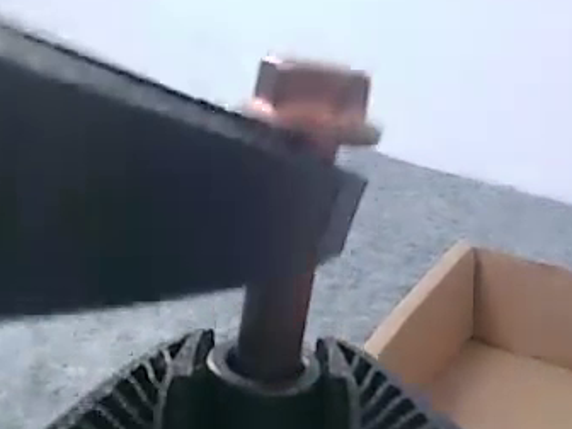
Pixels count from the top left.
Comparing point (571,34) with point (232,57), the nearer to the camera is point (571,34).
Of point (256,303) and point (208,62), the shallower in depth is point (256,303).
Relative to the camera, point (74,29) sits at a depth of 64.6 cm.
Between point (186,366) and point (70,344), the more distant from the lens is point (70,344).
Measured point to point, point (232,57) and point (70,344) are 31.6 cm apart.
